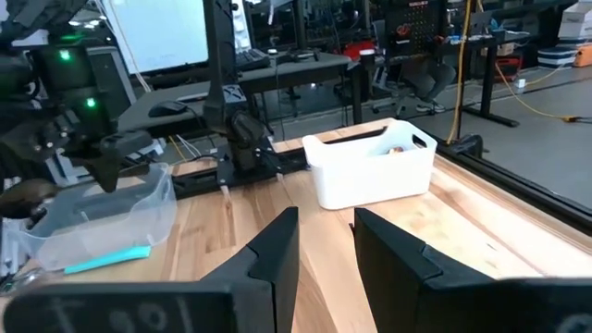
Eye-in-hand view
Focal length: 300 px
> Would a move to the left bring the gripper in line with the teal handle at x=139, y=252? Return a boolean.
True
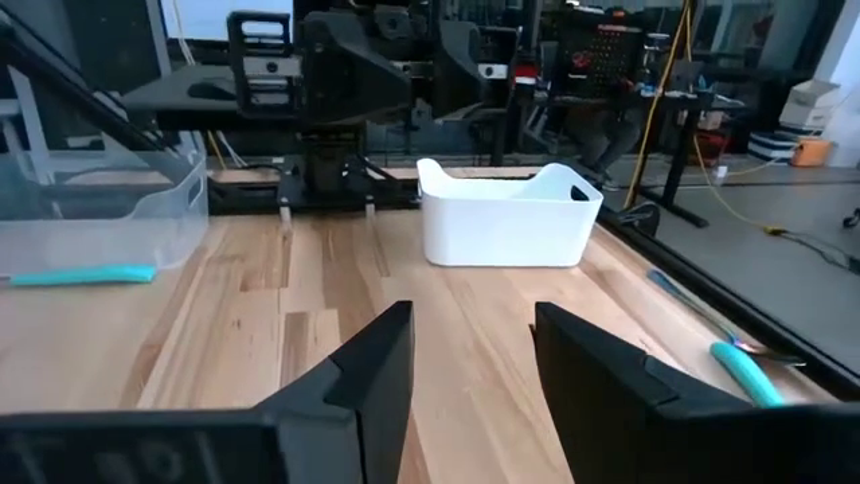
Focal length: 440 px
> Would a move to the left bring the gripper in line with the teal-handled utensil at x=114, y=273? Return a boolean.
True
